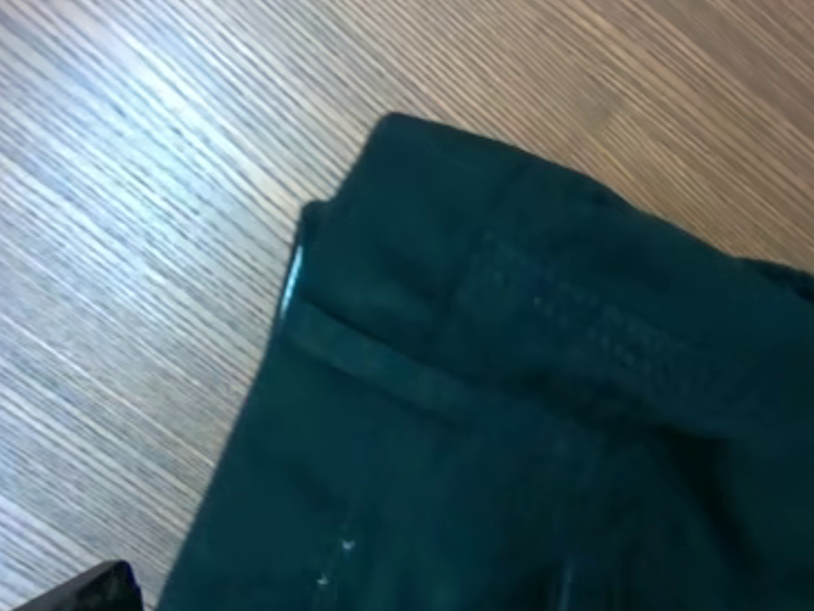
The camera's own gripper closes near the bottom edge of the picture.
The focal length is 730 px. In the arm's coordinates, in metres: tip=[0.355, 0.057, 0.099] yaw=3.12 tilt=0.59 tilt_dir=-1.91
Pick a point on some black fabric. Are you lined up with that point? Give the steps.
Black fabric: at (591, 442)
Where the gripper would land: (415, 500)
Offset right in the picture ≈ 0.053 m
Offset up in the picture ≈ 0.017 m
Picture right, in the arm's axes = (cos(yaw), sin(yaw)) = (cos(3.12), sin(3.12)) = (-1.000, 0.022)
Picture up, in the arm's axes = (-sin(yaw), cos(yaw)) = (-0.022, -1.000)
Move = offset right × picture right + offset up × picture up = 0.053 × (-1.000, 0.022) + 0.017 × (-0.022, -1.000) = (-0.053, -0.016) m
New position = tip + move = (0.355, 0.057) + (-0.053, -0.016) = (0.302, 0.041) m
Length of the move = √((-0.053)² + (-0.016)²) = 0.055 m
Lined up (within 0.02 m)? 0.055 ≥ 0.02, so no
